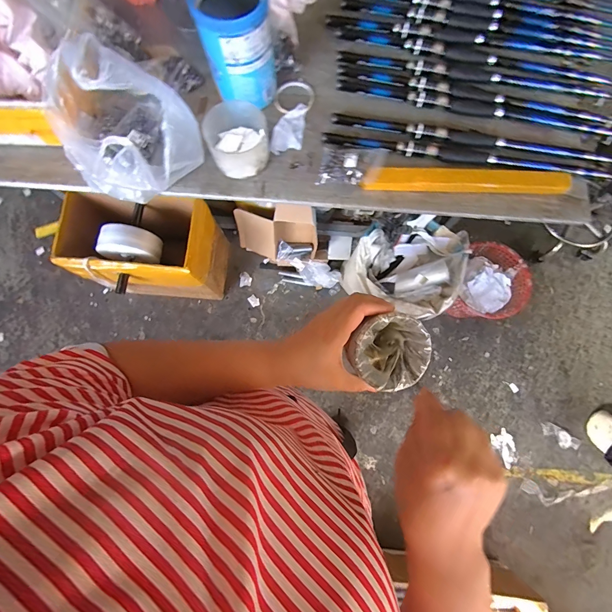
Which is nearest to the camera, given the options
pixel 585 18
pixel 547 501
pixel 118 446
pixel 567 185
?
pixel 118 446

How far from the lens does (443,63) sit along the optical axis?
2.188 feet

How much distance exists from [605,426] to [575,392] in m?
0.15

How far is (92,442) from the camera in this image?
191 millimetres

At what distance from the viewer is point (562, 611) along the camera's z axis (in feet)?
3.71

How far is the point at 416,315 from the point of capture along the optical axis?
0.96 meters

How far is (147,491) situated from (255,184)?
57.1 centimetres

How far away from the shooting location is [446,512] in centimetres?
21.6

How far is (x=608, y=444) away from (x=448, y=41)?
1480 mm

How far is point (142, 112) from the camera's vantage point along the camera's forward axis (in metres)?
0.63

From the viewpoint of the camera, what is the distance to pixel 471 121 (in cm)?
64.1

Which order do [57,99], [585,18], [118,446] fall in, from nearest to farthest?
1. [118,446]
2. [57,99]
3. [585,18]

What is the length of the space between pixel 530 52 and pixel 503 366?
3.500 feet

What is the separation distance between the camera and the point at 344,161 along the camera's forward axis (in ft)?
1.95

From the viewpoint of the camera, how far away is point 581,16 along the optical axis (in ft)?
2.25

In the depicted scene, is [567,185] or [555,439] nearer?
[567,185]

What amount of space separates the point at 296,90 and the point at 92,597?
2.595ft

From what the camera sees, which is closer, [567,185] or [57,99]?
[57,99]

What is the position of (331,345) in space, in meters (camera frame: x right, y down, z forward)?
(0.025, 0.040, 0.320)

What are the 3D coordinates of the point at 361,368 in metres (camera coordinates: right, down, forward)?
(0.057, 0.064, 0.327)

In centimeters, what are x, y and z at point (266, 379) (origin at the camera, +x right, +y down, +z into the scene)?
(-4.3, 7.9, 34.3)

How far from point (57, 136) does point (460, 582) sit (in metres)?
0.82

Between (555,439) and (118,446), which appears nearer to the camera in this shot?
(118,446)
